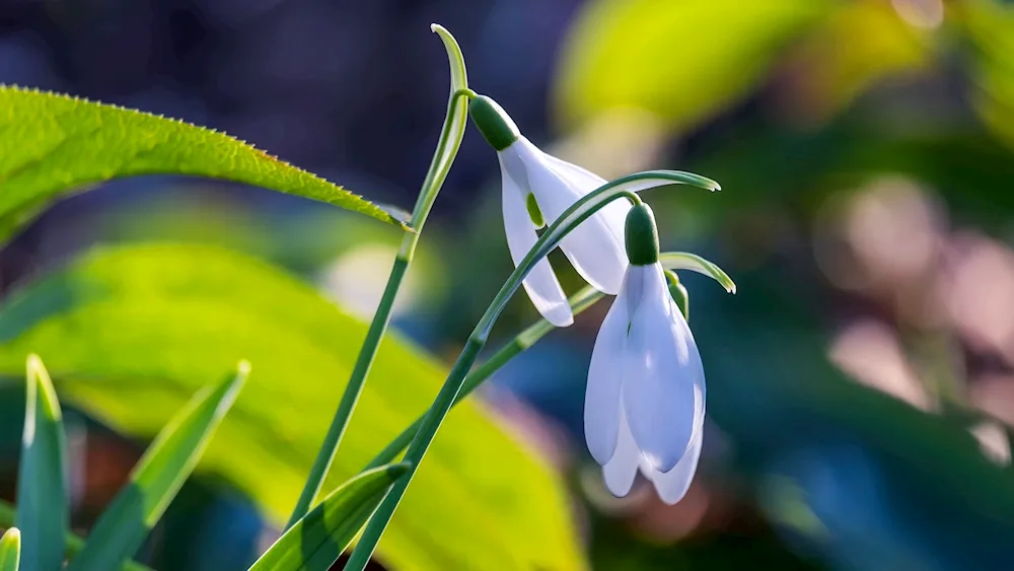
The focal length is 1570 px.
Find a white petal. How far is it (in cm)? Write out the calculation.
Pixel: (660, 373)
Endpoints: (652, 264), (668, 471)
Size in the image = sqrt((668 - 652)**2 + (471 - 264)**2) = 208 px
True size ~ 2.2 cm
Distance = focal length * true size / size in the image = 1570 * 2.2 / 208 = 16.6 cm
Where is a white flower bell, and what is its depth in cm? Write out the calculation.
Pixel: (645, 378)
Endpoints: (641, 204), (663, 500)
Size in the image = sqrt((663 - 641)**2 + (500 - 204)**2) = 297 px
True size ~ 3.1 cm
Distance = focal length * true size / size in the image = 1570 * 3.1 / 297 = 16.4 cm
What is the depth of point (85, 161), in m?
0.191
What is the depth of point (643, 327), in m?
0.166
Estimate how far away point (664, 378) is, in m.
0.164
